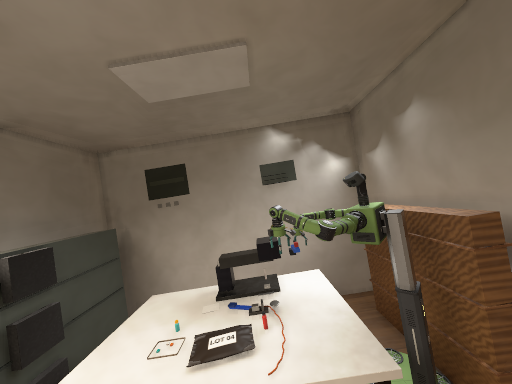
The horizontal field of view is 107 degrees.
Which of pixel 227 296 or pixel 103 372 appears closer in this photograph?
pixel 103 372

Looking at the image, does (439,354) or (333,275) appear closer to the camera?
(439,354)

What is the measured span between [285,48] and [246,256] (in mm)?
1602

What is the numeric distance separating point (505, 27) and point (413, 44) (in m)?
0.56

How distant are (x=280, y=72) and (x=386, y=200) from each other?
72.62 inches

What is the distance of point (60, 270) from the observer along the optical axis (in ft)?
5.41

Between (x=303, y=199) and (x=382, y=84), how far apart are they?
156.9 centimetres

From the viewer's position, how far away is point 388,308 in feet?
6.58

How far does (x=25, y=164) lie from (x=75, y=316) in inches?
60.88

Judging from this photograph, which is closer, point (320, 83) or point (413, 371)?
point (413, 371)

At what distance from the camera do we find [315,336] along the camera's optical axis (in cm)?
104.7

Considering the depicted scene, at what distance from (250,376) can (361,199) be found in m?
1.15

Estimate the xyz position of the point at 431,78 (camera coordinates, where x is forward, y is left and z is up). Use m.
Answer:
(1.475, -1.369, 0.886)

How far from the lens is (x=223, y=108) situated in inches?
80.01

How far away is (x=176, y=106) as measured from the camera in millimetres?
1843

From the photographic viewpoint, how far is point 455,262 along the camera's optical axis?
1203 mm

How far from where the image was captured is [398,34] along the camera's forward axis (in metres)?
1.37

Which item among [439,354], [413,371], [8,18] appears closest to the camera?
[8,18]

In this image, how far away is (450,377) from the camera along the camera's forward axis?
1.38m

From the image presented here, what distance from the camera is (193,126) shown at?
2.36m

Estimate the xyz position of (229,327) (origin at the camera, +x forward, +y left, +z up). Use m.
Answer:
(1.214, 0.170, -0.870)

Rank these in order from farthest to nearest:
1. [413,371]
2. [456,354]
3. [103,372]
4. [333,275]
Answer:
[333,275] > [456,354] > [413,371] > [103,372]

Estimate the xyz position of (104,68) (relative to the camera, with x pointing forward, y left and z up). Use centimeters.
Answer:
(124.5, 99.7, 81.3)
